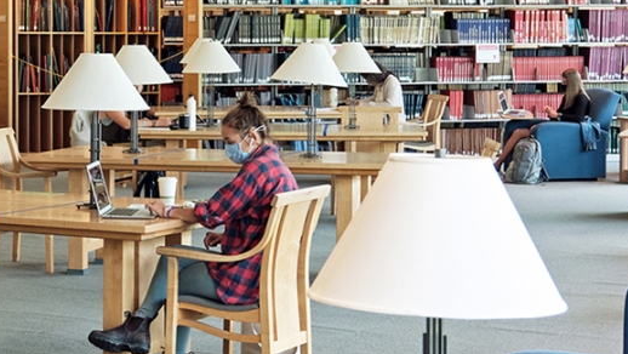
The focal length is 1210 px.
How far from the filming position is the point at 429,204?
2001 mm

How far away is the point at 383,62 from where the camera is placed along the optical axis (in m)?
13.0

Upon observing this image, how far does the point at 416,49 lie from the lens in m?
13.5

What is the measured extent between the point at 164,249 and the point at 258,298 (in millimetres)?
404

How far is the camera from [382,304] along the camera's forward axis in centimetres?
192

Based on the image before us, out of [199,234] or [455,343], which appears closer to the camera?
[455,343]

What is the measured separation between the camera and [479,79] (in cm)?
1340

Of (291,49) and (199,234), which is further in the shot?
(291,49)

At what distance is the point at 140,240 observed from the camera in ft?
14.8

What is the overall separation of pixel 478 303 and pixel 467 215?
0.15m

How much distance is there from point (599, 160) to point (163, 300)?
8.20 meters

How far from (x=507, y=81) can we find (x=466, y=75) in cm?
49

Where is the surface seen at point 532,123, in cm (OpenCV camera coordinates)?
(225, -56, 1264)

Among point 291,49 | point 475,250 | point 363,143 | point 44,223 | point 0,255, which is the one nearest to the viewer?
point 475,250

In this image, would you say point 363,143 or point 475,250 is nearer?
point 475,250

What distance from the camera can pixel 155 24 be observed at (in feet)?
43.0

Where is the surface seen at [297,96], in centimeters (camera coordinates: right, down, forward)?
(-17, -85, 1275)

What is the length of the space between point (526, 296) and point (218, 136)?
6562mm

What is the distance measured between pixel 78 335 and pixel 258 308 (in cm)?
139

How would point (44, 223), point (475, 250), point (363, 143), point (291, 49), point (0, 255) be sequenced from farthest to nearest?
point (291, 49) > point (363, 143) > point (0, 255) > point (44, 223) > point (475, 250)

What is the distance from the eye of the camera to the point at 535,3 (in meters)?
13.4

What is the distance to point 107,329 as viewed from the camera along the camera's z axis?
463 centimetres

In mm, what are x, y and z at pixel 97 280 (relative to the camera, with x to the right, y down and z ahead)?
(-1236, 593, 6864)
